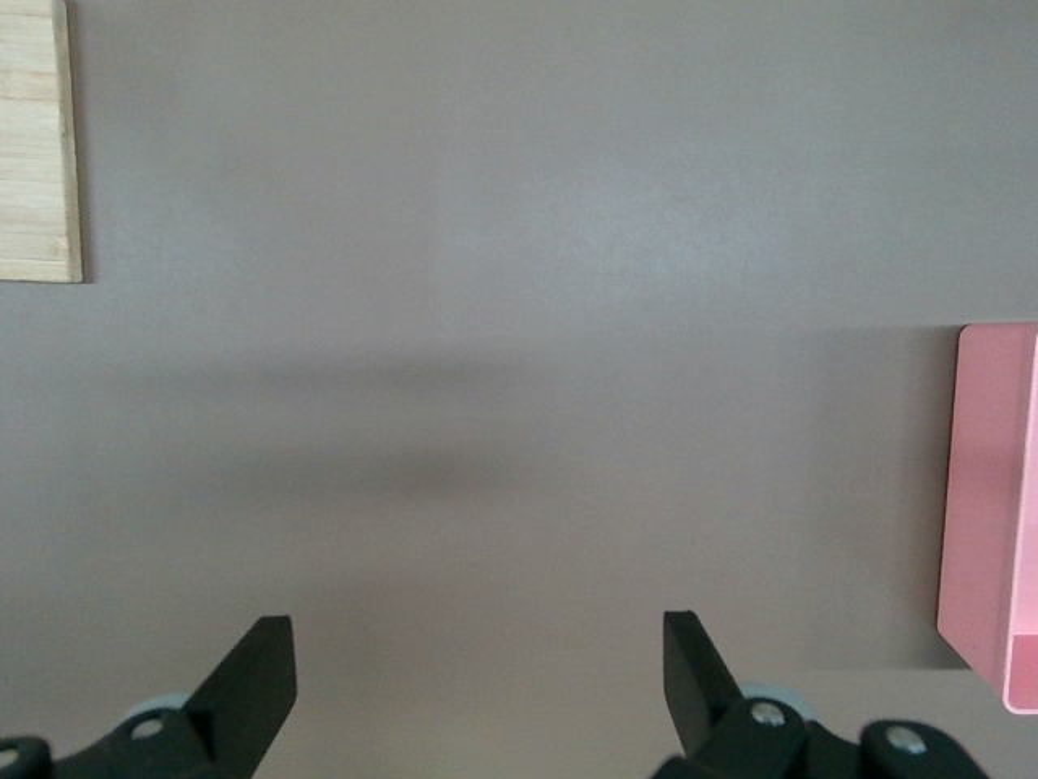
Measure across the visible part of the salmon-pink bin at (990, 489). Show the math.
True size: about 30.3 cm
Edges: (987, 325), (987, 682)
Size in the image = 682 - 325 = 357 px
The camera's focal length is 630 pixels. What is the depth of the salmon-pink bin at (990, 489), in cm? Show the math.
Depth = focal length * true size / size in the image = 630 * 30.3 / 357 = 53.5 cm
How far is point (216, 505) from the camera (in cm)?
60.5
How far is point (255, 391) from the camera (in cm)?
58.7
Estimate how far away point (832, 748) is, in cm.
10.2
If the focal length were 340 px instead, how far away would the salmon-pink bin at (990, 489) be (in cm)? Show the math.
Depth = focal length * true size / size in the image = 340 * 30.3 / 357 = 28.9 cm
